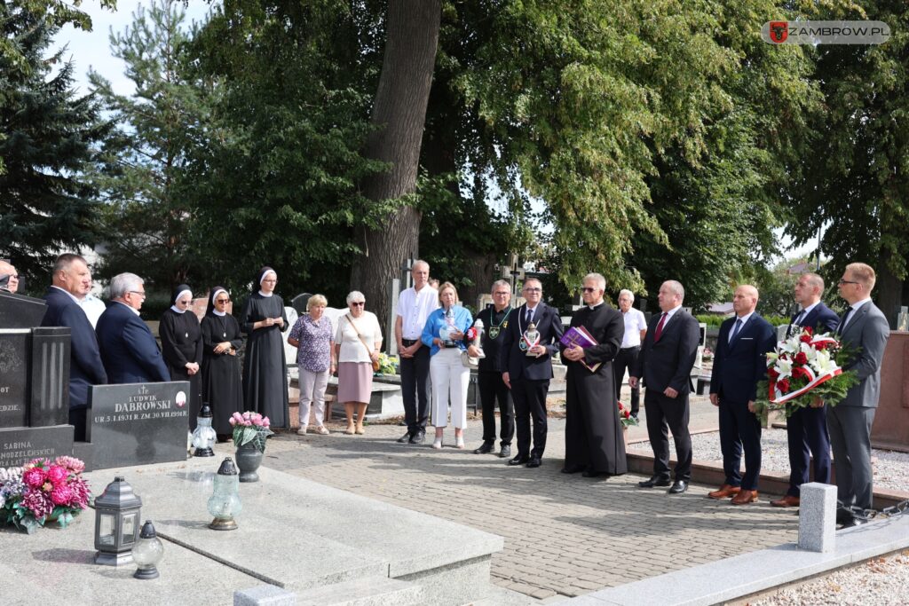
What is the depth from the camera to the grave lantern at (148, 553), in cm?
472.7
